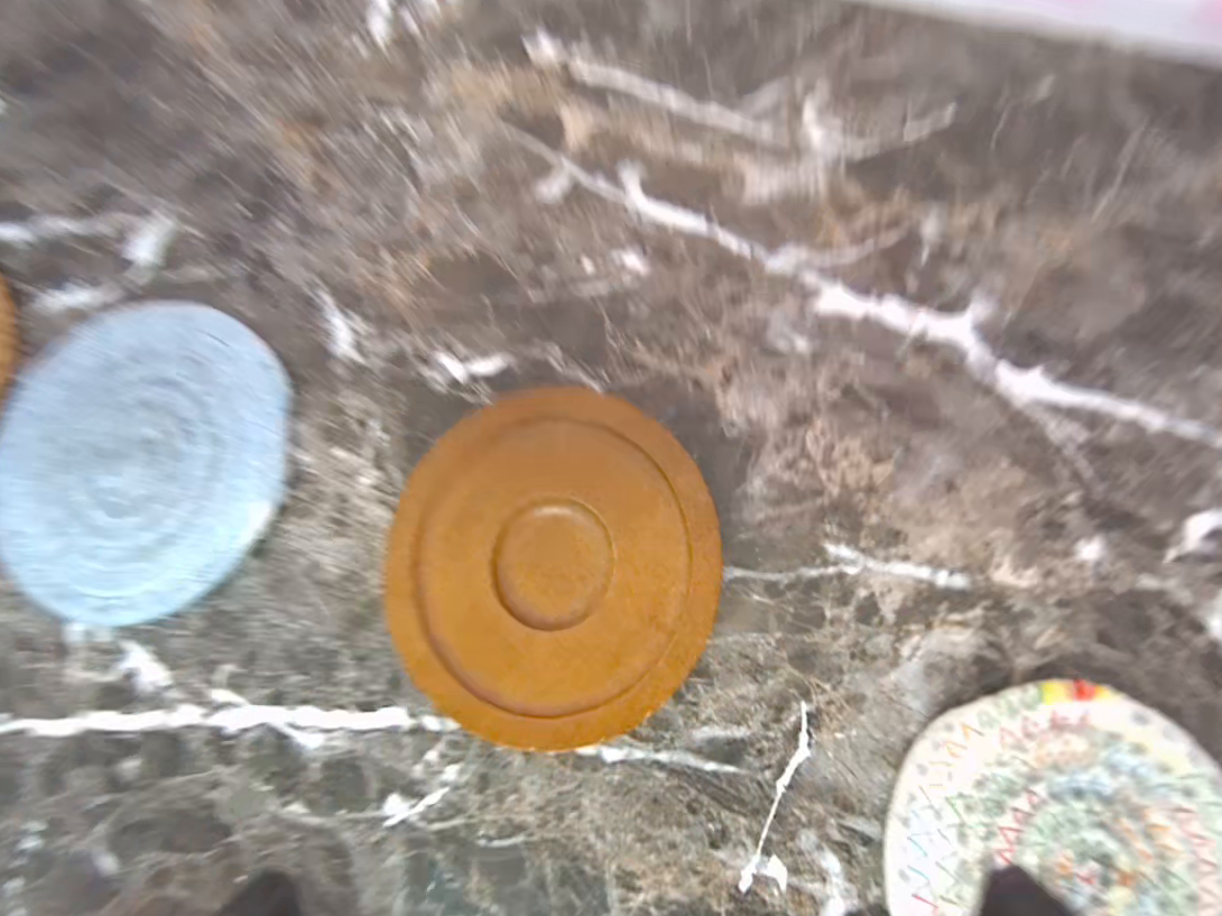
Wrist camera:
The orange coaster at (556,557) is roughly 0.107 m across.
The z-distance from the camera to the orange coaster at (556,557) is 0.245 m.
